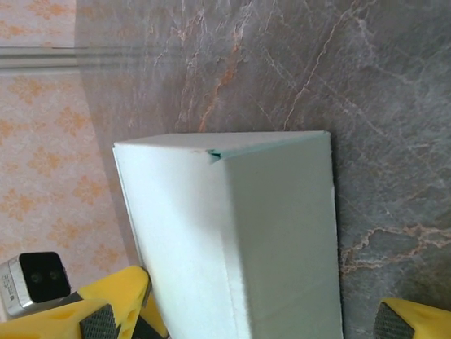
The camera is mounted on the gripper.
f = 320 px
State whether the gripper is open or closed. The gripper is open.
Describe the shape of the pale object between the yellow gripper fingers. rectangular box
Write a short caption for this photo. A pale box sits on a dark marbled surface between yellow gripper fingers.
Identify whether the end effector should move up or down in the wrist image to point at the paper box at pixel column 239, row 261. up
